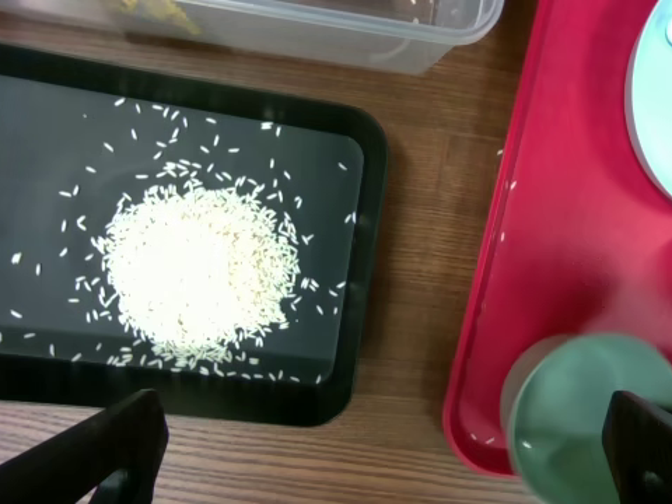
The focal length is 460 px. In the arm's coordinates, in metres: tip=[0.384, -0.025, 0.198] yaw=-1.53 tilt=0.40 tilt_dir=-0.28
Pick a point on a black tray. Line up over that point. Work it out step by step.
Black tray: pixel (46, 93)
Spot straight below the gripper: (345, 279)
Error right in the picture: about -0.174 m
Error up in the picture: about 0.111 m
Picture right, in the arm's axes = (cos(yaw), sin(yaw)) = (cos(-1.53), sin(-1.53)) = (0.041, -0.999)
Picture up, in the arm's axes = (-sin(yaw), cos(yaw)) = (0.999, 0.041)
Move = error right * picture right + error up * picture up = -0.174 * (0.041, -0.999) + 0.111 * (0.999, 0.041) = (0.104, 0.178) m
Goal = tip + move = (0.384, -0.025) + (0.104, 0.178) = (0.488, 0.153) m
Length of the move = sqrt(0.104^2 + 0.178^2) = 0.206 m
Already lined up (within 0.02 m)? 0.206 >= 0.02, so no
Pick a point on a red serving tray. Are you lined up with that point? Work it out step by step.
Red serving tray: pixel (601, 261)
Spot straight below the gripper: (345, 279)
Error right in the picture: about 0.182 m
Error up in the picture: about 0.012 m
Picture right, in the arm's axes = (cos(yaw), sin(yaw)) = (cos(-1.53), sin(-1.53)) = (0.041, -0.999)
Picture up, in the arm's axes = (-sin(yaw), cos(yaw)) = (0.999, 0.041)
Move = error right * picture right + error up * picture up = 0.182 * (0.041, -0.999) + 0.012 * (0.999, 0.041) = (0.019, -0.181) m
Goal = tip + move = (0.384, -0.025) + (0.019, -0.181) = (0.403, -0.206) m
Length of the move = sqrt(0.019^2 + (-0.181)^2) = 0.182 m
Lined up (within 0.02 m)? 0.182 >= 0.02, so no
